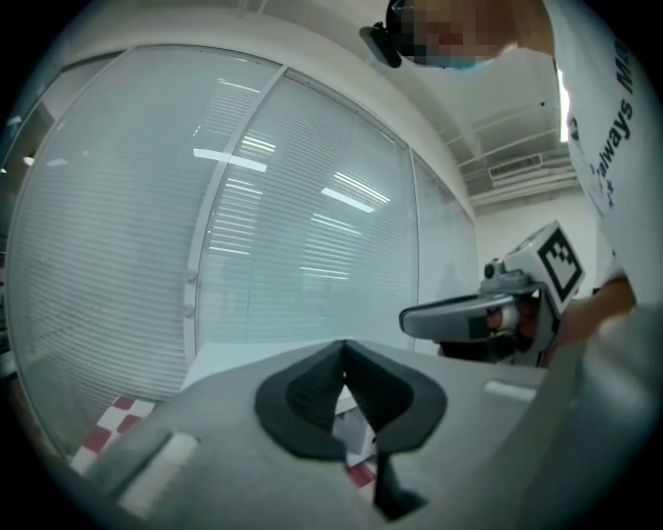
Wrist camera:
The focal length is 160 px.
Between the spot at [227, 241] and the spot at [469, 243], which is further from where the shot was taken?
spot at [469, 243]
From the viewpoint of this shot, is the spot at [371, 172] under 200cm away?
Yes.
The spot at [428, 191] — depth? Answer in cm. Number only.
134.1
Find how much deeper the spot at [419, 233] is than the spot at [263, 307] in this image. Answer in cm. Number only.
61.0
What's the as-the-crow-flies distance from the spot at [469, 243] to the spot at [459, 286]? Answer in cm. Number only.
98.7
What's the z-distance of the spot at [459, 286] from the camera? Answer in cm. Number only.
162.4
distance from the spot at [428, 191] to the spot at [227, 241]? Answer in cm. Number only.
171.7
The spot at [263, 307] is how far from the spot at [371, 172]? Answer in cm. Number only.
97.8
